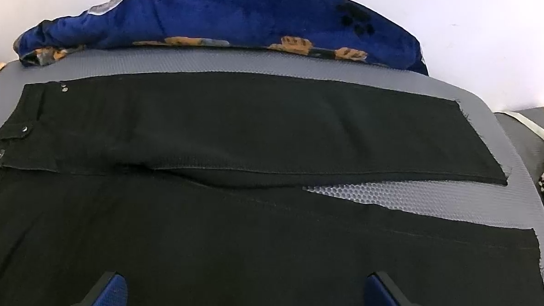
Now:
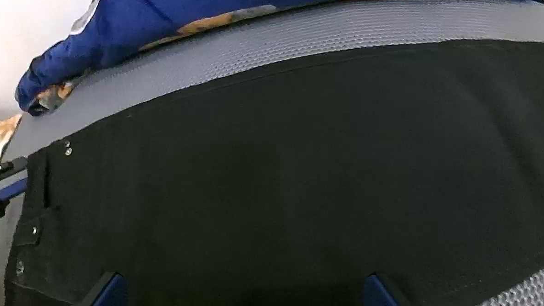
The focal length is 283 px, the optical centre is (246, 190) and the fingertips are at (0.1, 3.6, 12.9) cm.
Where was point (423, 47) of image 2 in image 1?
[309, 80]
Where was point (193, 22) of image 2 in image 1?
[177, 37]
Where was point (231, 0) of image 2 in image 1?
[206, 31]
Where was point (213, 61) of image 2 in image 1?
[183, 63]
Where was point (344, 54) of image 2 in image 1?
[260, 75]
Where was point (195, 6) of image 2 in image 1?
[184, 28]
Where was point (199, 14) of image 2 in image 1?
[183, 33]
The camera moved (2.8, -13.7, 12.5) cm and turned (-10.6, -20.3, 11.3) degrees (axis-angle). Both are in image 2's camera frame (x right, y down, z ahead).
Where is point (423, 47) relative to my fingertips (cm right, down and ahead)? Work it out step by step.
Same point in image 1: (309, 80)
Lens distortion: too large to triangulate
Estimated depth: about 17.9 cm
Right of the camera: about 14.8 cm
Down from the camera: about -11.9 cm
From the fingertips = (right, down, depth) - fingertips = (14.8, -11.9, 17.9) - (0.1, 3.6, 12.9) = (14.7, -15.5, 5.0) cm
Between the fingers? no
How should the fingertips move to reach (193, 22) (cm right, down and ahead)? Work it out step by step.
Same point in image 1: (177, 37)
Lens distortion: too large to triangulate
Estimated depth: about 26.1 cm
Right of the camera: about -5.7 cm
Down from the camera: about -18.0 cm
From the fingertips = (right, down, depth) - fingertips = (-5.7, -18.0, 26.1) - (0.1, 3.6, 12.9) = (-5.8, -21.6, 13.2) cm
Between the fingers? no
